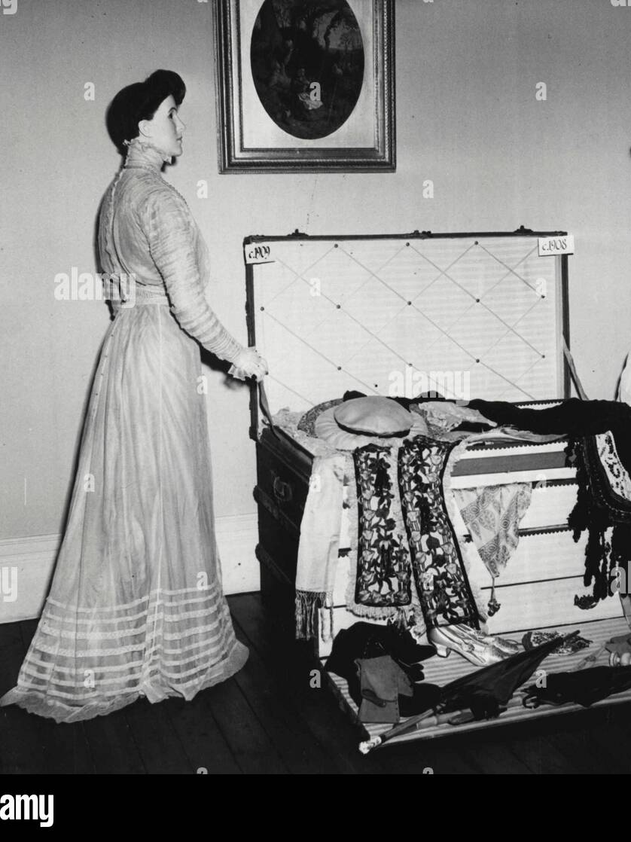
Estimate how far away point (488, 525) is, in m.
3.869
